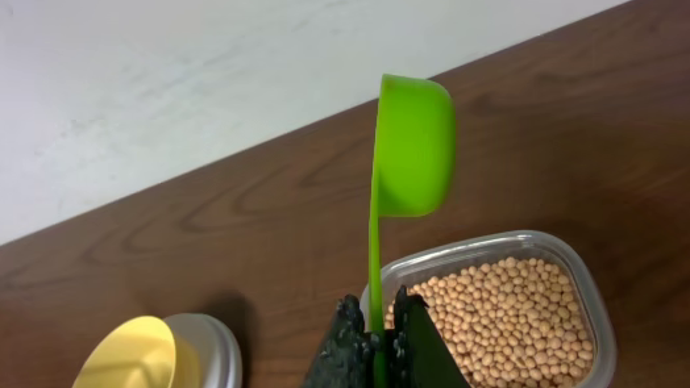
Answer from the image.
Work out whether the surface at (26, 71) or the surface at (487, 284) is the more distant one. Looks like the surface at (26, 71).
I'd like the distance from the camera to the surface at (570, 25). It's about 49.0 cm away.
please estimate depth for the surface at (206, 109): It's 59.1 cm away.
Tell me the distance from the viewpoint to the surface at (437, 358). Close to 6.8 cm.
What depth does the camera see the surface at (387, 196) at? 12.0 cm.
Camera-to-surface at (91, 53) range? Close to 52.6 cm.
